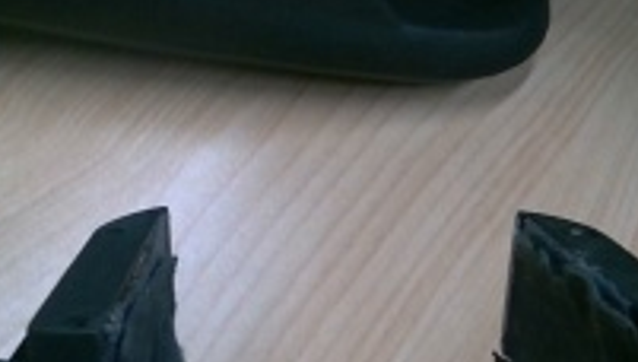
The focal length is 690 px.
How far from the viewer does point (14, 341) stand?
14.5cm

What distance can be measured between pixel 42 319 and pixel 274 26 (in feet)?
0.43

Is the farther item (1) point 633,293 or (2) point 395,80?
(2) point 395,80

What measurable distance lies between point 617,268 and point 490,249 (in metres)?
0.12

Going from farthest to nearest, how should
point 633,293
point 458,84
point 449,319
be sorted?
point 458,84 → point 449,319 → point 633,293

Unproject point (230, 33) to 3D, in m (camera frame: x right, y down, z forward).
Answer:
(-0.024, -0.039, 0.186)

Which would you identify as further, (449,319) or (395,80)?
(395,80)

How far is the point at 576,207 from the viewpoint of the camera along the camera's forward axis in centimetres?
22.6

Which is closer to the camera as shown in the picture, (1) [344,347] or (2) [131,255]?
(2) [131,255]

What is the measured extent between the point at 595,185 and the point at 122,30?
0.517 ft

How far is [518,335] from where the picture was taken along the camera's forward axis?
0.10 m

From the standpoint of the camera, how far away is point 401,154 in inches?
8.42

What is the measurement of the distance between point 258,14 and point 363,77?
52 millimetres

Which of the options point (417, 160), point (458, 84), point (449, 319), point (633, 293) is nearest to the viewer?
point (633, 293)

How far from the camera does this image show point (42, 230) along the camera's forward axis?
16.2 cm

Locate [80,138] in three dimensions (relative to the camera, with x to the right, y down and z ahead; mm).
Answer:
(-63, -11, 180)

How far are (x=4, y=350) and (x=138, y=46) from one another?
0.09 metres

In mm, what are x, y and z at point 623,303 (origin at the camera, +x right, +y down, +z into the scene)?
(35, 14, 80)

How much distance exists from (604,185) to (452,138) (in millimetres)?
56

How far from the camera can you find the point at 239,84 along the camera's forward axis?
8.20 inches

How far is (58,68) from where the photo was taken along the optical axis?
190 mm

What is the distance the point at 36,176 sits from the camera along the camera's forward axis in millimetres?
169

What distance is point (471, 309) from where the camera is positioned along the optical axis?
19.1 centimetres
